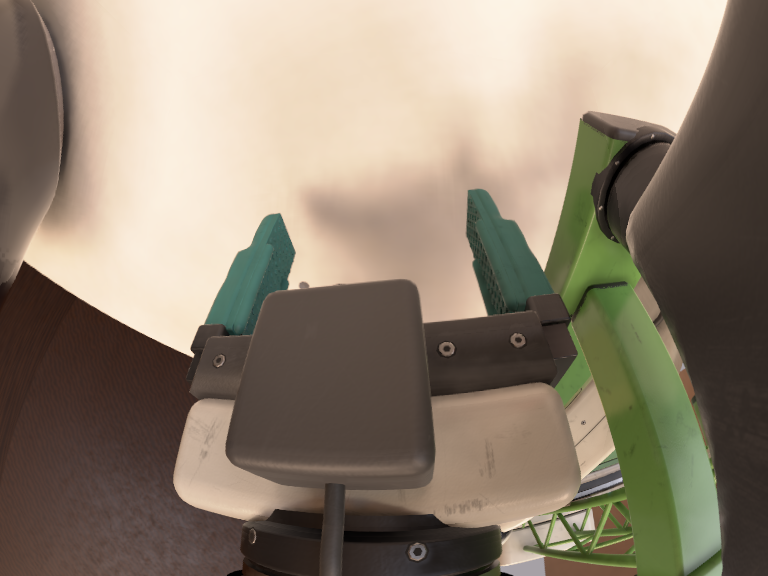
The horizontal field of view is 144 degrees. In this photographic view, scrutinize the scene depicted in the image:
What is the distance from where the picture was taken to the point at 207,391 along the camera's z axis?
0.068 meters

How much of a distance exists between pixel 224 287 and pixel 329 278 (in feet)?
0.408

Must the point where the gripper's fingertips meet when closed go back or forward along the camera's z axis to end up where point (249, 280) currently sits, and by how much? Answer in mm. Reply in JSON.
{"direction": "back", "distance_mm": 41}

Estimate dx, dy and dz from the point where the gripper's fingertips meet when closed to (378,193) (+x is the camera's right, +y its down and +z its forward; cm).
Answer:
(0.1, -2.4, 2.7)

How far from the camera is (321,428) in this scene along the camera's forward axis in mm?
38

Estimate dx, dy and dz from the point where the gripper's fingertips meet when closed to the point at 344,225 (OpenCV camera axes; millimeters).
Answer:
(-22, -7, 44)

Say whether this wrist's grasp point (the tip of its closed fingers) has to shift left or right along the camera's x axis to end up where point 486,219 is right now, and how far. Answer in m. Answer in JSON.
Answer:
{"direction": "right", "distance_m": 0.048}

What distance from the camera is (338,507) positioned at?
0.038 m

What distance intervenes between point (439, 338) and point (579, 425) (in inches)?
9.36

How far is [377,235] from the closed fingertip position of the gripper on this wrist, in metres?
0.050

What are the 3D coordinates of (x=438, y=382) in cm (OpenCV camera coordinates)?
(1.2, 2.1, 6.4)

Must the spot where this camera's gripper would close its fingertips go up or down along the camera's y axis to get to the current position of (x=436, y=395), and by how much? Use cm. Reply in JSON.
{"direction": "down", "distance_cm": 5.8}

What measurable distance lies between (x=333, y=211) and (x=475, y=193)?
0.093 metres

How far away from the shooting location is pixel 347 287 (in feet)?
0.187

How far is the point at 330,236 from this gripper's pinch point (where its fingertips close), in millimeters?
59

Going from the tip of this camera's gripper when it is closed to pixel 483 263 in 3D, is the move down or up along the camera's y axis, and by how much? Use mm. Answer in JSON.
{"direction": "down", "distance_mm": 24}

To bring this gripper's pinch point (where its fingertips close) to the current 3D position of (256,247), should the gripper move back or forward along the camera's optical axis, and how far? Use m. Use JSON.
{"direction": "back", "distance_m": 0.027}

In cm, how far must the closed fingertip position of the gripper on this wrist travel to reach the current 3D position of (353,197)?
3.9

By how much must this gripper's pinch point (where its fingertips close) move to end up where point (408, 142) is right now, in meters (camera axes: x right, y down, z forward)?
(0.018, -0.047, 0.002)

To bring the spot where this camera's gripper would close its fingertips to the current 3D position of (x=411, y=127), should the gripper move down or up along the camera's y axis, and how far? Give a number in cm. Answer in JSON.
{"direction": "up", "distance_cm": 5.3}
